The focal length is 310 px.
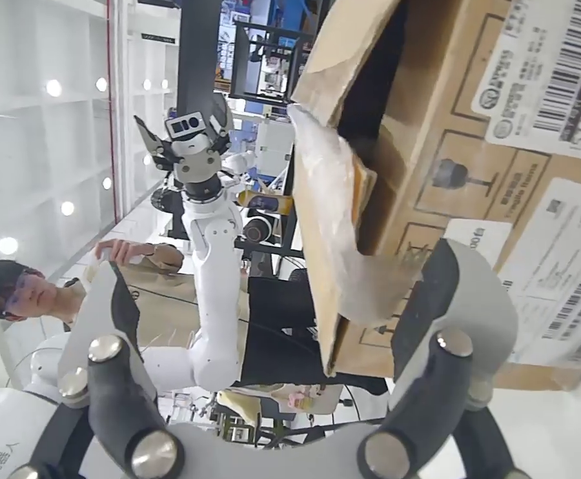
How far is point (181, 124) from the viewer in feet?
1.662

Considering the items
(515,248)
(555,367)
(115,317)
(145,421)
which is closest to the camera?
(145,421)

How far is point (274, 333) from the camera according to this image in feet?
3.115

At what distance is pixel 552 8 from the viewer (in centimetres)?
9.4

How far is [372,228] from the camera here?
0.143m

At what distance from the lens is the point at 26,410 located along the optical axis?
40.7 cm

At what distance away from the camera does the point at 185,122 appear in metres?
0.511

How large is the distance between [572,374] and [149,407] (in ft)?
0.762

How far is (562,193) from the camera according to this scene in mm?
126

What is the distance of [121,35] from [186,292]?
183.70 inches

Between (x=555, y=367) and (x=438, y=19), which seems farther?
(x=555, y=367)

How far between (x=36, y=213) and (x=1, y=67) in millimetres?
1730

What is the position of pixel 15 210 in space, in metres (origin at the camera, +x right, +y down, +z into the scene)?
(-3.278, -0.324, 3.535)

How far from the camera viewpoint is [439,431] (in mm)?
63

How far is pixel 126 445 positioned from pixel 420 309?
0.253 feet

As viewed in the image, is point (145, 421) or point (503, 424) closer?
point (145, 421)

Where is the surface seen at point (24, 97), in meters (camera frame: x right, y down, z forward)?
(-3.055, -1.605, 3.331)
